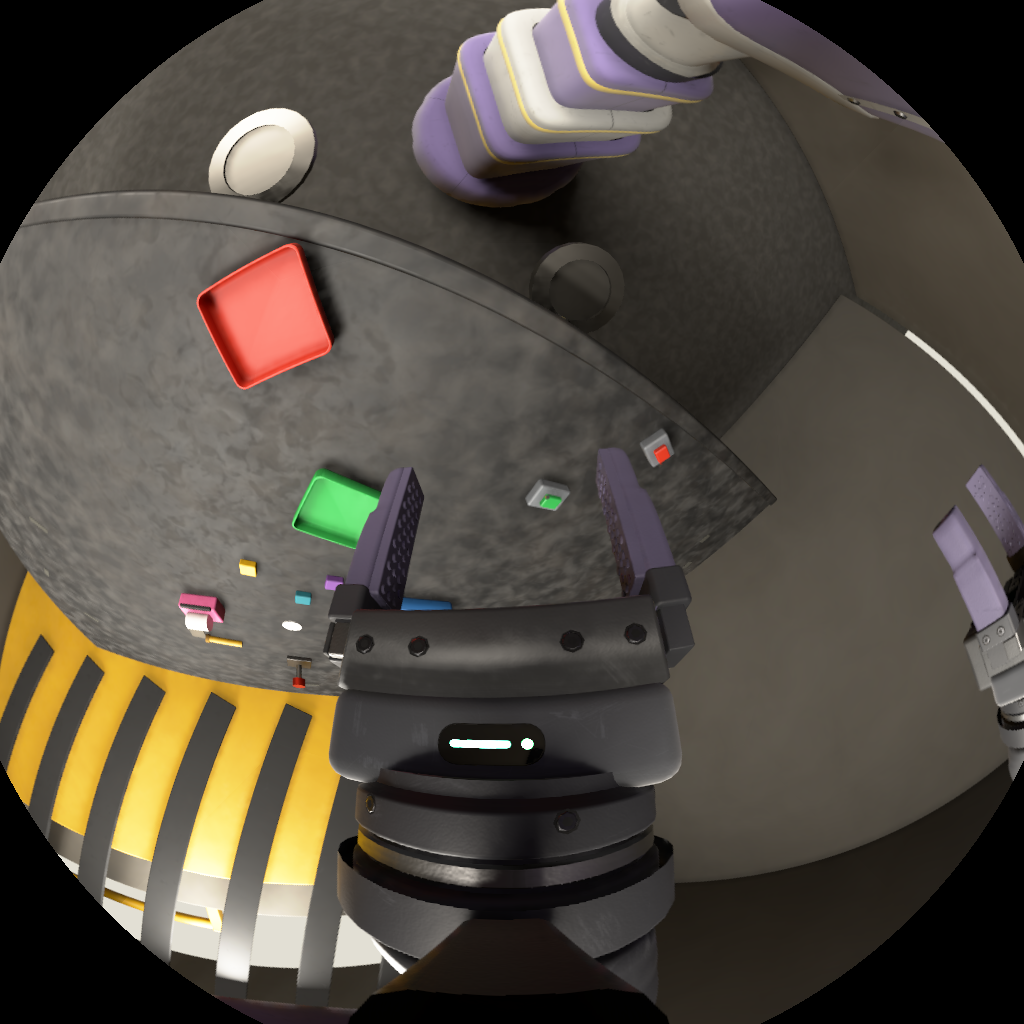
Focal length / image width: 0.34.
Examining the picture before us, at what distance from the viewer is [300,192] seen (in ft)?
1.650

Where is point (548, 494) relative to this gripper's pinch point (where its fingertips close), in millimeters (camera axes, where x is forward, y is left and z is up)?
(320, -50, 8)

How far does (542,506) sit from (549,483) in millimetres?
32

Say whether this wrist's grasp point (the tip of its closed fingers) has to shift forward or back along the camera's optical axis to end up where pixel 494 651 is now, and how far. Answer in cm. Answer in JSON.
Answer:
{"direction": "back", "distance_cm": 6.6}

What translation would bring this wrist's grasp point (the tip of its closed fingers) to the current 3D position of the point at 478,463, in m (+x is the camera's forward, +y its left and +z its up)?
(0.275, 0.038, 0.043)

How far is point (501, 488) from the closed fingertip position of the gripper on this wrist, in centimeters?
31.8

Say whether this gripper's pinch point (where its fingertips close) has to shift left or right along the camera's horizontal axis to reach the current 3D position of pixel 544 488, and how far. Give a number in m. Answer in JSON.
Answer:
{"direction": "right", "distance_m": 0.044}

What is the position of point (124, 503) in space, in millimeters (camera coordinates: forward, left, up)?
(265, 561, 12)

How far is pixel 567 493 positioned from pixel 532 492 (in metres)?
0.048

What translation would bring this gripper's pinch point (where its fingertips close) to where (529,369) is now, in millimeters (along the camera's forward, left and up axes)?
(195, -20, 129)

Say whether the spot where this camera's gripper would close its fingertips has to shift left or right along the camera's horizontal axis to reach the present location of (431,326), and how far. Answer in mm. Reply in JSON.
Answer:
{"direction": "left", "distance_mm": 69}

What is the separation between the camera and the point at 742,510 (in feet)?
2.255

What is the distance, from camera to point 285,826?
717mm

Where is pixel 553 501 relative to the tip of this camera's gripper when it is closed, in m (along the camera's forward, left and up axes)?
(0.324, -0.057, -0.001)

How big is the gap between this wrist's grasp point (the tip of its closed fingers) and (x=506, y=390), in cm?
23.6

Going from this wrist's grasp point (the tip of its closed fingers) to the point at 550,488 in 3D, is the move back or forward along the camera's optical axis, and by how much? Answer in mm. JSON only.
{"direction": "forward", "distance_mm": 316}

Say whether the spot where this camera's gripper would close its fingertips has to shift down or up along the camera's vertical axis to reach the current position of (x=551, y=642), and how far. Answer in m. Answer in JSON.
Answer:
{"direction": "down", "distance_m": 0.041}

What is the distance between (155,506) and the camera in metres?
0.293

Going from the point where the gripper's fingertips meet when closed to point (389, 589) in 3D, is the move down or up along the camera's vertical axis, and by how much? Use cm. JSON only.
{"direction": "down", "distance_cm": 3.8}

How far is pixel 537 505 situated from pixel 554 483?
3.8cm
